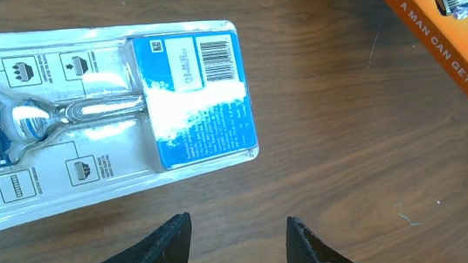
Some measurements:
Seen from the reverse side of a transparent slide of this photo, which side of the white-and-blue blister razor pack @ column 88, row 116 is the orange pack @ column 464, row 3 on: left or right? left
A curtain is raised over the photo from its bottom edge. Which of the white-and-blue blister razor pack @ column 88, row 116 or the orange pack @ column 464, row 3 gets covered first? the white-and-blue blister razor pack
From the camera's view, can you rule out the white-and-blue blister razor pack @ column 88, row 116 being to the left of the orange pack @ column 464, row 3? no
